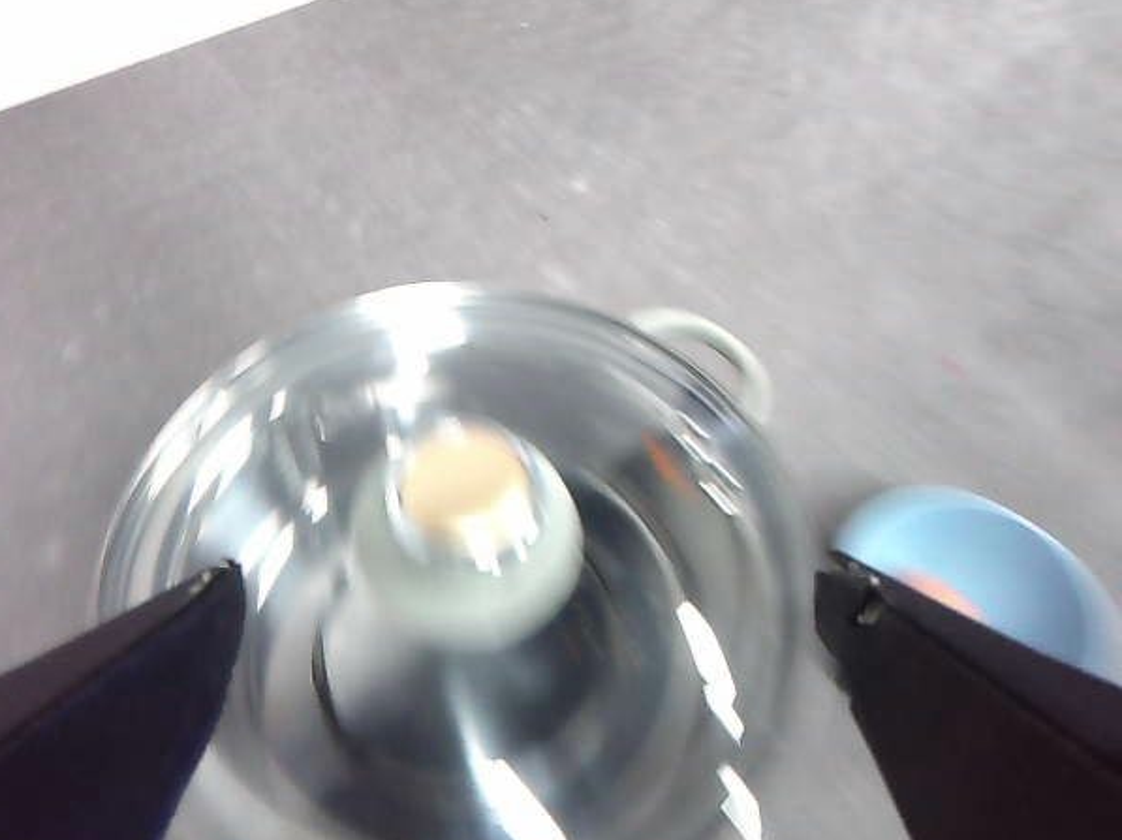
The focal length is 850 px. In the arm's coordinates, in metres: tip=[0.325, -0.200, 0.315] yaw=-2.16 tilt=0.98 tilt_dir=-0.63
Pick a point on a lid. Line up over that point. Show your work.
Lid: pixel (510, 530)
Spot straight below the gripper: below the image
Gap right in the image ≈ -0.002 m
Gap up in the image ≈ 0.068 m
Image right, in the arm's axes = (cos(yaw), sin(yaw)) = (cos(-2.16), sin(-2.16)) = (-0.556, -0.831)
Image up, in the arm's axes = (-sin(yaw), cos(yaw)) = (0.831, -0.556)
Move = gap right × image right + gap up × image up = -0.002 × (-0.556, -0.831) + 0.068 × (0.831, -0.556) = (0.058, -0.036) m
Target = tip + move = (0.325, -0.200) + (0.058, -0.036) = (0.383, -0.236) m
Distance to move = √(0.058² + (-0.036)²) = 0.068 m
Lined up before the move (within 0.02 m)? 0.068 ≥ 0.02, so no
